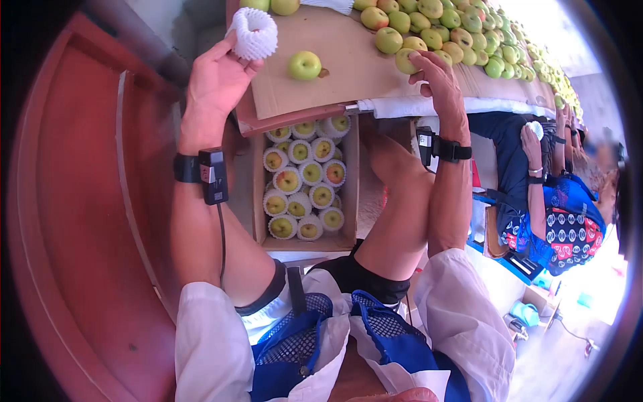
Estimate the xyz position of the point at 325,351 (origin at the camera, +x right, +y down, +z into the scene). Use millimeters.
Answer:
(8, 185, 220)

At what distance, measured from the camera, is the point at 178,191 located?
22.8 centimetres

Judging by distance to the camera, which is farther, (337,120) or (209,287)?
(337,120)

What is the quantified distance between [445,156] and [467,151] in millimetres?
42

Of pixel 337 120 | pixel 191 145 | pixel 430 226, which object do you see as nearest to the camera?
pixel 191 145

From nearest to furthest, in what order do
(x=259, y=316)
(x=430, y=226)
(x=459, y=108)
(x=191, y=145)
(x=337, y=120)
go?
1. (x=191, y=145)
2. (x=459, y=108)
3. (x=430, y=226)
4. (x=259, y=316)
5. (x=337, y=120)

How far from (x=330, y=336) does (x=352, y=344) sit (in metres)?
0.065

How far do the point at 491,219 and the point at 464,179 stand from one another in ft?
1.871

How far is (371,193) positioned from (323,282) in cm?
44.9

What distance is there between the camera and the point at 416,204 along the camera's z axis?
14.30 inches

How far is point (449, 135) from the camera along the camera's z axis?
0.268 metres

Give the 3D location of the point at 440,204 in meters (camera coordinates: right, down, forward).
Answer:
(0.210, -0.006, 0.312)

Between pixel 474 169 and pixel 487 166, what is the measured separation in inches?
3.78

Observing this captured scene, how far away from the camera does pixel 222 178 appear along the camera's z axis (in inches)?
8.64

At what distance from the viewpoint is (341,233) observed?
64.2cm

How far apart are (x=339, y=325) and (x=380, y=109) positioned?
1.205ft

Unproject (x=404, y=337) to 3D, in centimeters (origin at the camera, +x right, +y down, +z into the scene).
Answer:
(12.2, 18.5, 23.3)

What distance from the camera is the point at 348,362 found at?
0.238 meters

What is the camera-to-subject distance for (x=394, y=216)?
411mm

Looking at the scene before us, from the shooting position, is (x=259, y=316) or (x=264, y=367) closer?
(x=264, y=367)

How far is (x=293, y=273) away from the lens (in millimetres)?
494

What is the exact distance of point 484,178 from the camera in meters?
0.660

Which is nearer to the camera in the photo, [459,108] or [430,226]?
[459,108]
